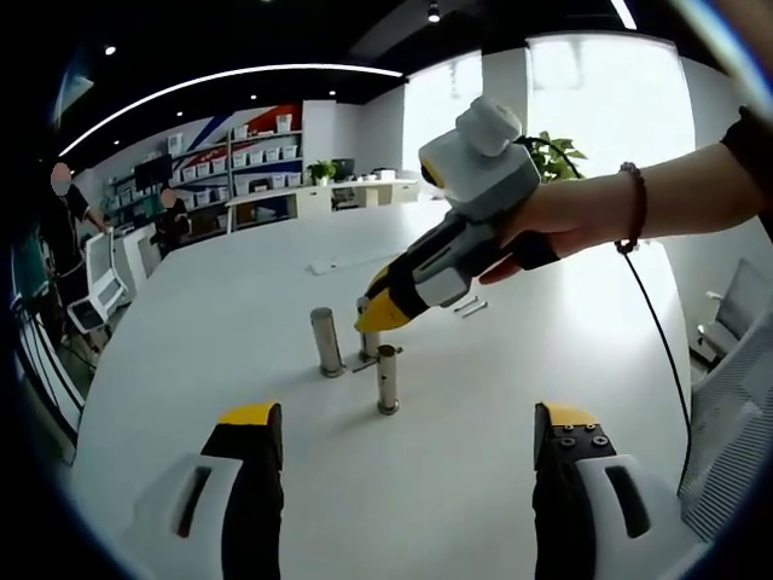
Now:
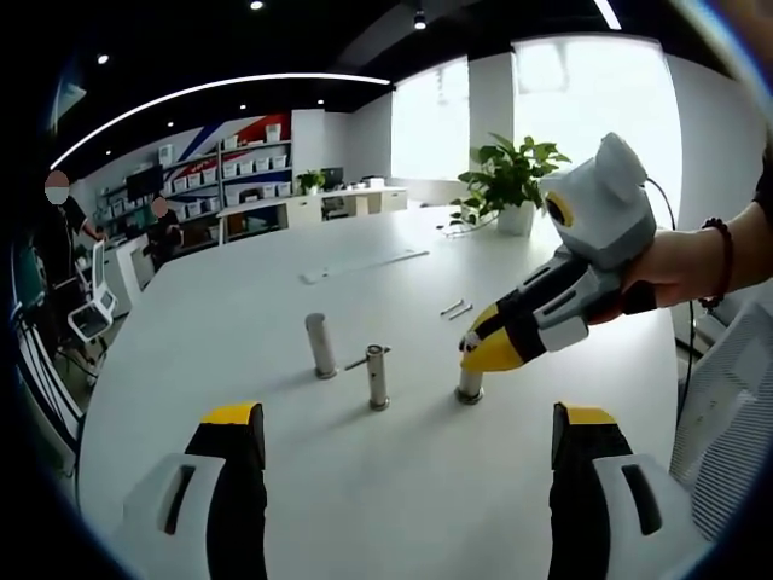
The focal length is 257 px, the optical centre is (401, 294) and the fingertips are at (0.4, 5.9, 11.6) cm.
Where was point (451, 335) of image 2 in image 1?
[463, 333]
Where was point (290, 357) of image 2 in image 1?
[295, 353]
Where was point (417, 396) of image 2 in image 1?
[427, 398]
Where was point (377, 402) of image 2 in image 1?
[386, 406]
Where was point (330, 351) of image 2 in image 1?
[336, 348]
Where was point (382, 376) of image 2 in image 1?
[393, 378]
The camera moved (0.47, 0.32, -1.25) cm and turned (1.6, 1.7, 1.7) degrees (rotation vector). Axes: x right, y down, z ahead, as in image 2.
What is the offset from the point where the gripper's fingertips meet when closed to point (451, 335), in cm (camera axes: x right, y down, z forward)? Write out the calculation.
Match in image 1: (463, 333)
Lens distortion: small
Without the rotation = (463, 333) rotated by (-1.6, -1.7, -1.7) degrees = (456, 338)
Disparity in x = 456 − 451 = 5 px, too small to triangulate
Estimated depth ≈ 30.7 cm
Right of the camera = (x − centre x) × depth ÷ focal length = (451 − 401) × 30.7 ÷ 257 = 6.0 cm
Down from the camera = (y − centre y) × depth ÷ focal length = (335 − 294) × 30.7 ÷ 257 = 4.9 cm
Offset = (right, down, depth) − fingertips = (6.0, 4.9, 30.7) − (0.4, 5.9, 11.6) = (5.6, -1.0, 19.1) cm
Would the fingertips close on that exact spot? no
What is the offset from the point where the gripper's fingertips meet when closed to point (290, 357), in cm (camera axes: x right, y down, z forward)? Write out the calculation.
Match in image 1: (295, 353)
Lens distortion: small
Without the rotation = (295, 353) rotated by (-1.6, -1.7, -1.7) degrees = (287, 365)
Disparity in y = 365 − 357 = 8 px, too small to triangulate
Estimated depth ≈ 26.7 cm
Right of the camera ≈ -12.7 cm
Down from the camera ≈ 7.2 cm
Offset = (right, down, depth) − fingertips = (-12.7, 7.2, 26.7) − (0.4, 5.9, 11.6) = (-13.1, 1.3, 15.1) cm
Would the fingertips close on that exact spot? no
